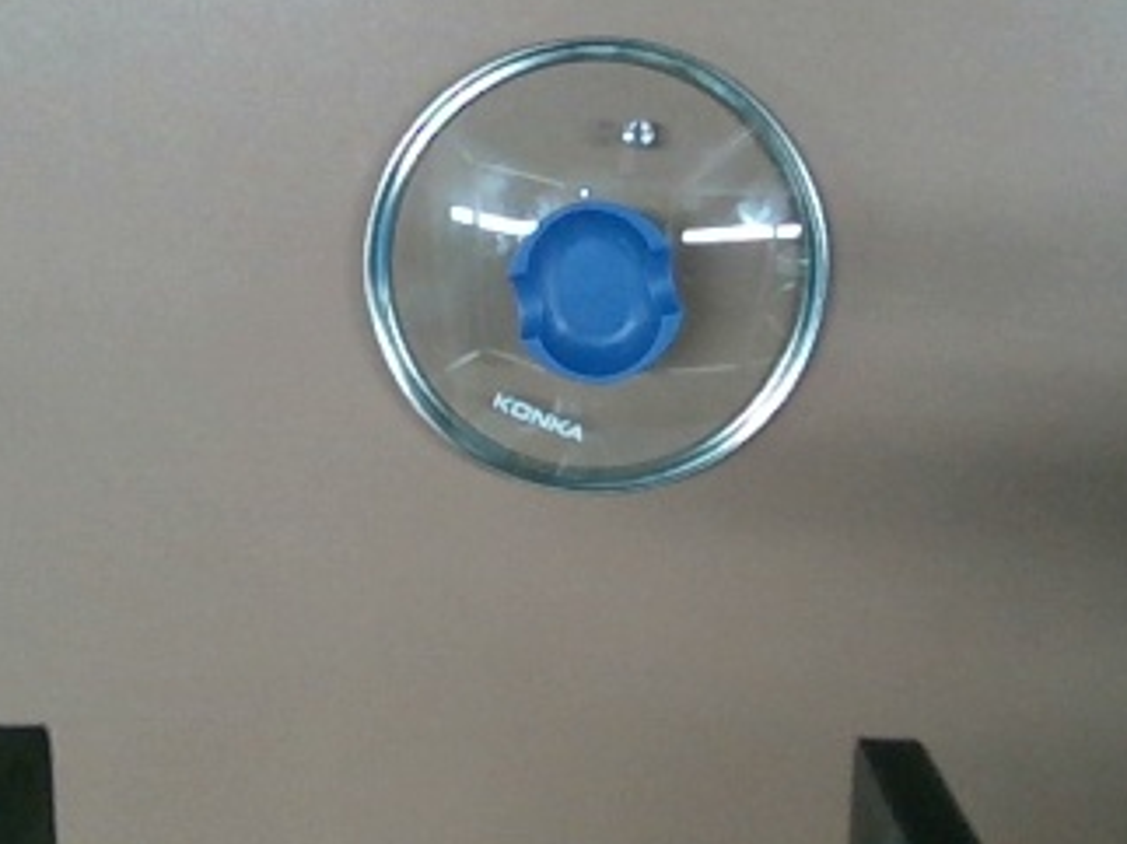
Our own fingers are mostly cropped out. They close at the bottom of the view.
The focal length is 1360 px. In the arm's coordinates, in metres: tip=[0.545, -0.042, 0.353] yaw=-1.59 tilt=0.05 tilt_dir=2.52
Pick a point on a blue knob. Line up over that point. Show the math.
Blue knob: pixel (593, 271)
Where the gripper would land: (538, 345)
Error right in the image ≈ 0.021 m
Error up in the image ≈ 0.034 m
Image right, in the arm's axes = (cos(yaw), sin(yaw)) = (cos(-1.59), sin(-1.59)) = (-0.019, -1.000)
Image up, in the arm's axes = (-sin(yaw), cos(yaw)) = (1.000, -0.019)
Move = error right × image right + error up × image up = 0.021 × (-0.019, -1.000) + 0.034 × (1.000, -0.019) = (0.034, -0.022) m
New position = tip + move = (0.545, -0.042) + (0.034, -0.022) = (0.579, -0.064) m
Distance to move = √(0.034² + (-0.022)²) = 0.040 m
Lined up before the move (within 0.02 m)? 0.040 ≥ 0.02, so no
